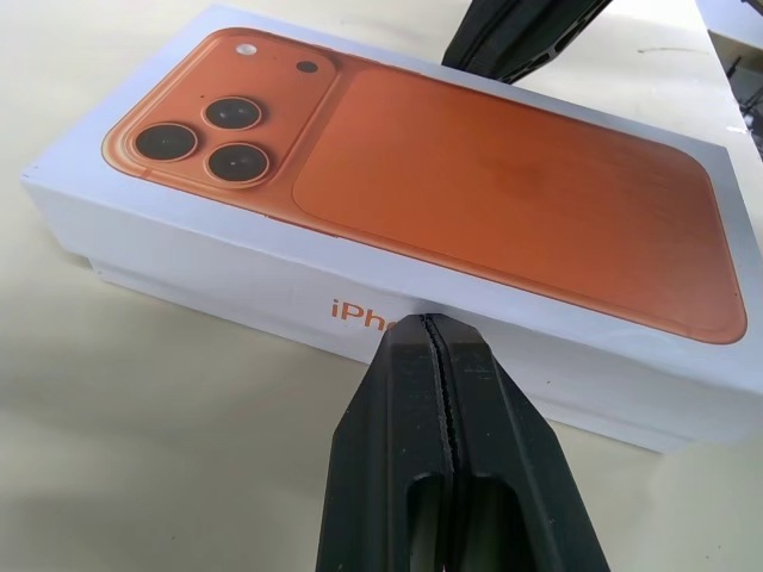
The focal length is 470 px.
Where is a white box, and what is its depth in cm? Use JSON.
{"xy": [618, 378], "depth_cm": 9.8}
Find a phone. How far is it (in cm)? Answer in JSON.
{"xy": [470, 181], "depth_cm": 11.5}
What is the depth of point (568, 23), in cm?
14.3
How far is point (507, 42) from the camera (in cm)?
15.3
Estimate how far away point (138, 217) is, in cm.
9.8
